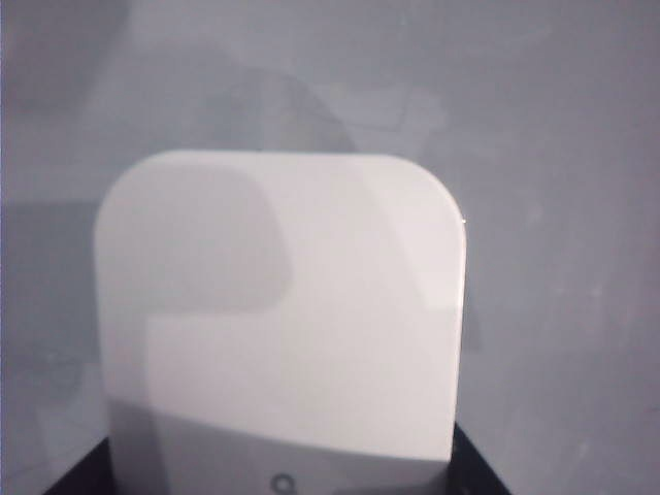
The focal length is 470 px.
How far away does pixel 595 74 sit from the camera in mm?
176

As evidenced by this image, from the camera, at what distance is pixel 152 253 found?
0.077 m

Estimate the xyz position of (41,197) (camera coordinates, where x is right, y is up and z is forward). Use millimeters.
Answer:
(-94, 16, 151)

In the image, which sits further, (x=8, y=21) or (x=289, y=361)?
(x=8, y=21)

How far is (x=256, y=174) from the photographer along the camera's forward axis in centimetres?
7.8

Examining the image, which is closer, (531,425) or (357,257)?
(357,257)

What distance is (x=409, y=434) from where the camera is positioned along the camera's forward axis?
81mm

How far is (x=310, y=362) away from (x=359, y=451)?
1.8cm

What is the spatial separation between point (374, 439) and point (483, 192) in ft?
0.389

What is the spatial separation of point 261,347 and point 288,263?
15 mm

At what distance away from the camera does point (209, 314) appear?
0.078m

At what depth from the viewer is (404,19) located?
16.2 centimetres

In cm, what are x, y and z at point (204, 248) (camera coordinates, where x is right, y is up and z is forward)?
(-2.2, 0.0, 7.8)

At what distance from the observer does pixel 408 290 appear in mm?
80

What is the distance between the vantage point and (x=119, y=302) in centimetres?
7.6

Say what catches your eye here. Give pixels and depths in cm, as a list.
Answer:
- eraser [279, 310]: 7.9 cm

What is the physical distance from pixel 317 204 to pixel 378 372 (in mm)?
30

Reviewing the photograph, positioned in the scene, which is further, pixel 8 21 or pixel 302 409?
pixel 8 21
